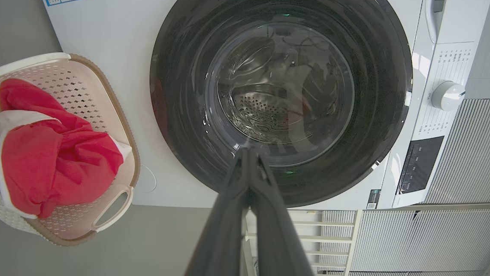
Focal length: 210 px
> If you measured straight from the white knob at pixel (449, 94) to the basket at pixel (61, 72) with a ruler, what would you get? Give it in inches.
26.3 inches
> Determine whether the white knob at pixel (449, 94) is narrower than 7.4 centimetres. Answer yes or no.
yes
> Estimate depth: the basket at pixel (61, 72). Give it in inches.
13.6 inches
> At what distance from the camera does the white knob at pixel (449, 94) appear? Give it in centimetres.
34.9 centimetres
